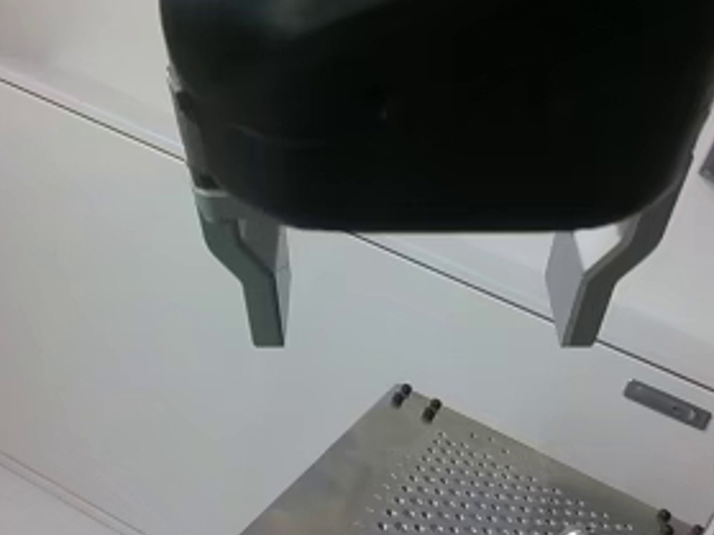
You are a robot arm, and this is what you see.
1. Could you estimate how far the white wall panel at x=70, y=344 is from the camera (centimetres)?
The white wall panel at x=70, y=344 sits about 139.4cm away.
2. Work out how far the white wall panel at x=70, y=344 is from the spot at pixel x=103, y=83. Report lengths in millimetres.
The distance is about 546mm.
